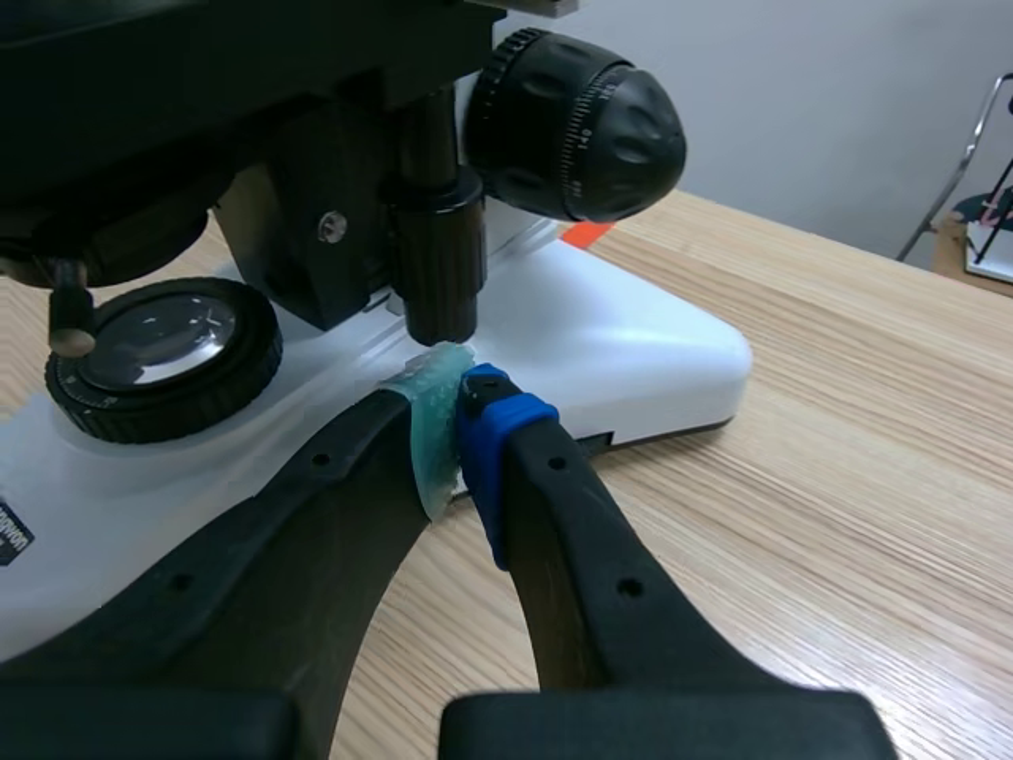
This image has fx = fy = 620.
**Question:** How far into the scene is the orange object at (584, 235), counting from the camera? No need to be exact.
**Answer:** ~39 cm

